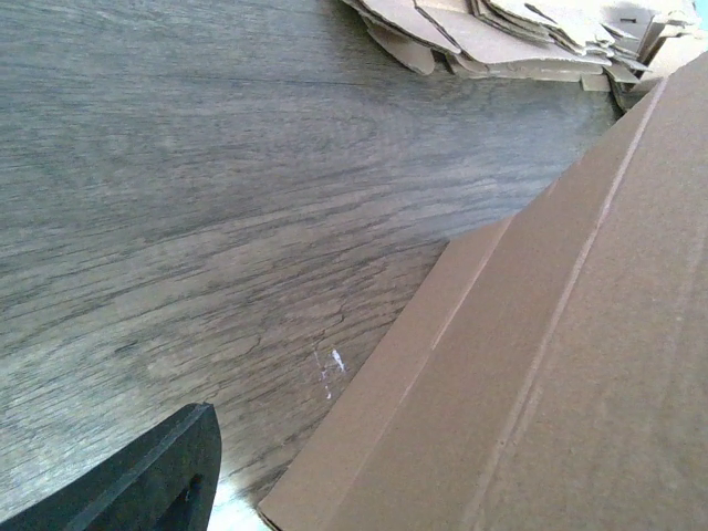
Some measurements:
### Does the surface at (76, 266) sit beyond the 9 centimetres mark from the camera? Write 1 for yes and 0 for no.
1

### So how far away from us is the surface at (352, 184) in this picture (cm)? No need to be exact.
about 23 centimetres

### How far do you reckon the surface at (76, 266) is from the surface at (352, 184) (cm)? No need to be exact.
about 13 centimetres

### What is the depth value of the surface at (299, 396) (cm)? No need to be exact.
about 20 centimetres

